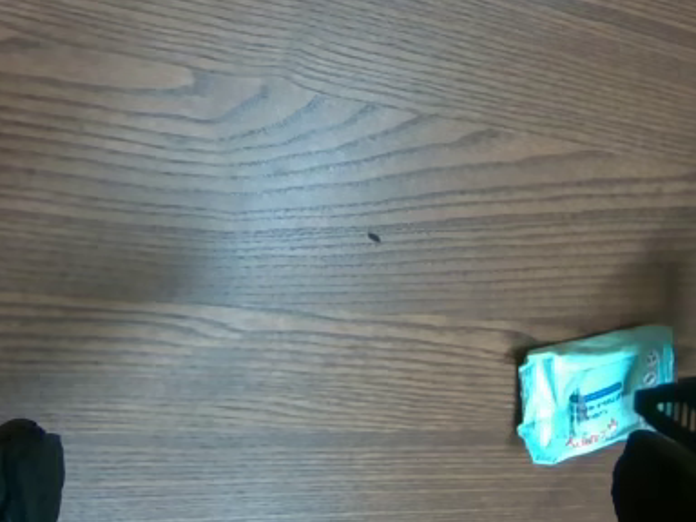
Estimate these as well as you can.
Prompt: What does the crinkly green-and-blue plastic packet at pixel x=586, y=374 measure across?
Response: 7.4 cm.

